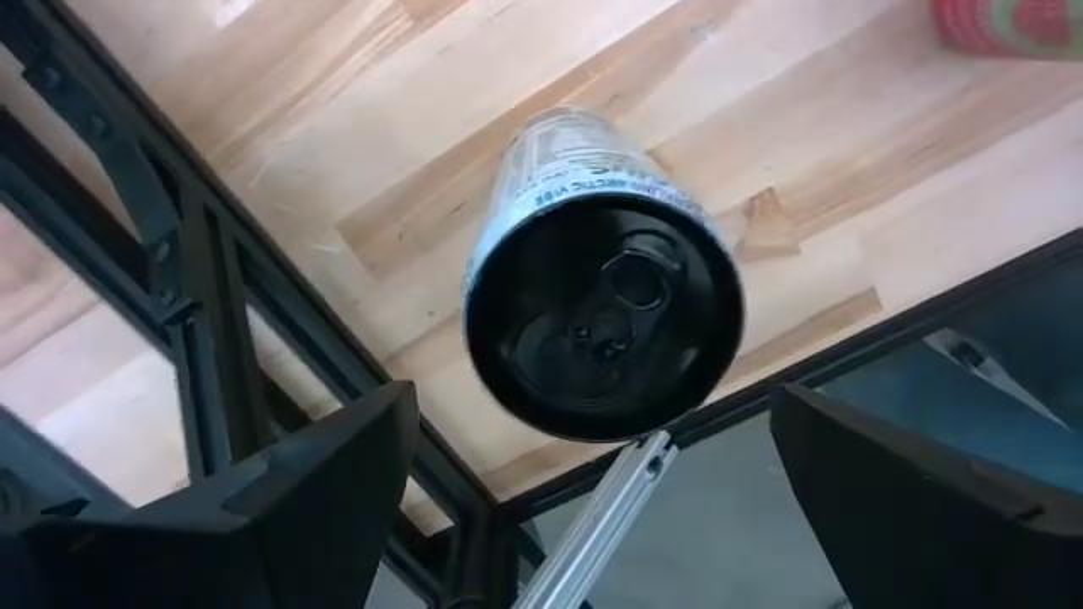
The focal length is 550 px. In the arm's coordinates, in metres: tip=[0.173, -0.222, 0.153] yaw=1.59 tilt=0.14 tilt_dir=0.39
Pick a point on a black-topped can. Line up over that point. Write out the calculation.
Black-topped can: at (603, 278)
Going straight down, the gripper lands at: (596, 405)
Gap right in the image ≈ 0.001 m
Gap up in the image ≈ 0.027 m
Image right, in the arm's axes = (cos(yaw), sin(yaw)) = (cos(1.59), sin(1.59)) = (-0.019, 1.000)
Image up, in the arm's axes = (-sin(yaw), cos(yaw)) = (-1.000, -0.019)
Move = gap right · image right + gap up · image up = 0.001 · (-0.019, 1.000) + 0.027 · (-1.000, -0.019) = (-0.027, 0.000) m
Goal = tip + move = (0.173, -0.222) + (-0.027, 0.000) = (0.146, -0.222) m
Length of the move = √((-0.027)² + 0.000²) = 0.027 m
Lined up before the move (within 0.02 m)? 0.027 ≥ 0.02, so no
